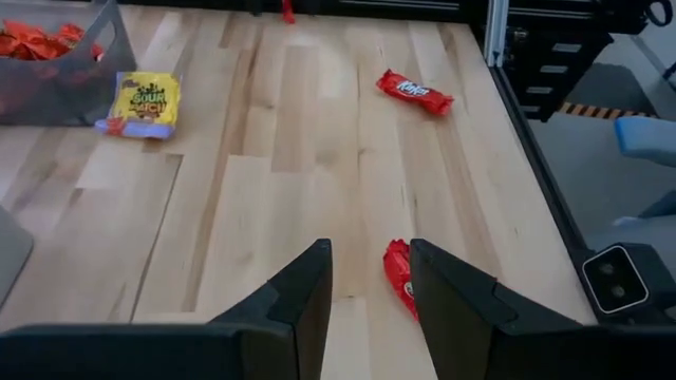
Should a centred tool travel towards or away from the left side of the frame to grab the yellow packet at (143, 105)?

Towards.

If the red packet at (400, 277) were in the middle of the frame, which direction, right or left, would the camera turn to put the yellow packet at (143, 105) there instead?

Left.

